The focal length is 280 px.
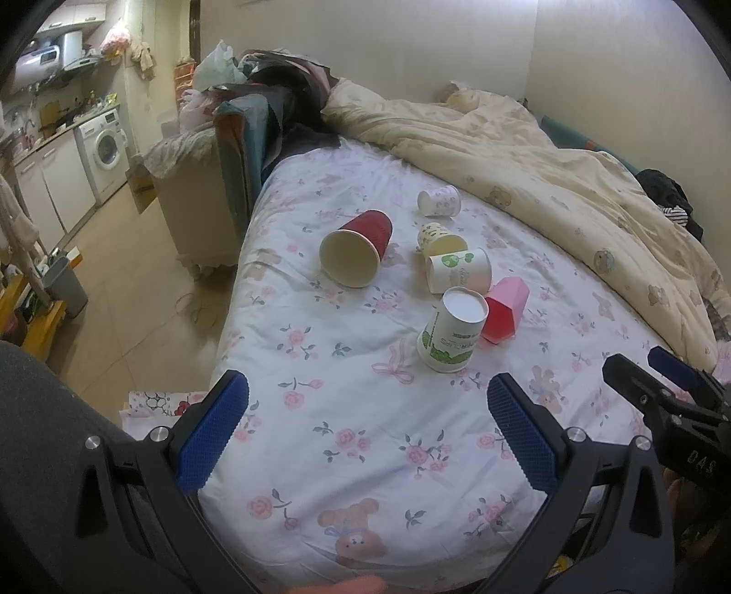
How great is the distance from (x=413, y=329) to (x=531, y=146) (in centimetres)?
99.9

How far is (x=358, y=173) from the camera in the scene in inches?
25.45

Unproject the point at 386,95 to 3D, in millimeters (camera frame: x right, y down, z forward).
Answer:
(107, -1114, 1300)

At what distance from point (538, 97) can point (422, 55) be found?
2.565ft

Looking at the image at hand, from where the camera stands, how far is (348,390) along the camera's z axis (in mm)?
277

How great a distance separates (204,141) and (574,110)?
5.891 feet

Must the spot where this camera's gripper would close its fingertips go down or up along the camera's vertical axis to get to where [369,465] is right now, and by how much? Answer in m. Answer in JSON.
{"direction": "down", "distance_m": 0.121}

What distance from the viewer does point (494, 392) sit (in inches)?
4.04

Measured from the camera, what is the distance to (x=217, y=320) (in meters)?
0.893

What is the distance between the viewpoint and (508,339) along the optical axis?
0.351 metres

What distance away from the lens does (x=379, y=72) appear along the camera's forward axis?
3.956 feet

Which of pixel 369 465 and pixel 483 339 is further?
pixel 483 339

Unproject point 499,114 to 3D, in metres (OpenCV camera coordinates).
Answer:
(0.640, -0.870, 1.059)

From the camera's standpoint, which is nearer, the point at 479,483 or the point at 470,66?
the point at 479,483

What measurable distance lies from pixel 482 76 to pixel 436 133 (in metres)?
1.065

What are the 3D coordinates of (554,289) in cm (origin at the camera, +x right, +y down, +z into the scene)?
(34.0, -0.8, 43.2)

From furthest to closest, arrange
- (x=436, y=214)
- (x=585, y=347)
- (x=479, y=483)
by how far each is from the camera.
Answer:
(x=436, y=214)
(x=585, y=347)
(x=479, y=483)

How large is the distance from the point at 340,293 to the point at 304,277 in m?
0.056

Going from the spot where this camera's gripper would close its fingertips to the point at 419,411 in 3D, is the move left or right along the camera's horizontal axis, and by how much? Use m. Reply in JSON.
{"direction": "right", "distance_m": 0.053}

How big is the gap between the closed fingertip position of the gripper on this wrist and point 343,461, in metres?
0.147

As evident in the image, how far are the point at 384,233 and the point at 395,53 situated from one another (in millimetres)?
1448

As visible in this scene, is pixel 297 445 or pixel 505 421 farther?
pixel 297 445

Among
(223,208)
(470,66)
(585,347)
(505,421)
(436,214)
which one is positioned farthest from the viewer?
(470,66)

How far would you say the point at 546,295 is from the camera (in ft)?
1.397

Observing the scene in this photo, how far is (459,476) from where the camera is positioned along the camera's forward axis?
0.216m

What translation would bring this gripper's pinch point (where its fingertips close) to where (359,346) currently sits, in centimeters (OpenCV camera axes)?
(-0.9, 2.7, 19.3)

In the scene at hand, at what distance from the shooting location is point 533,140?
0.942 meters
